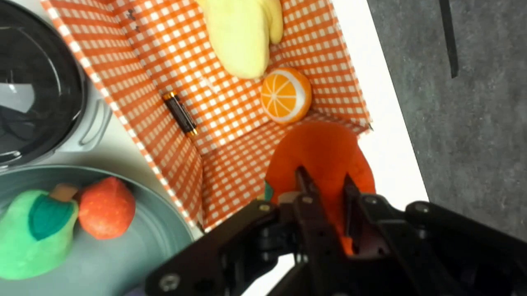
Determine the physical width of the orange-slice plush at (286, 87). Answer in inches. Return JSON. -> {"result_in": 2.0}
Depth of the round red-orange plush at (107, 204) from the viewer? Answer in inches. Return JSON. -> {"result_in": 10.6}
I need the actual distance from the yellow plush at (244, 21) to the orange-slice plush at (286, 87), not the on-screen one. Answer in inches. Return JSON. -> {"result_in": 2.9}
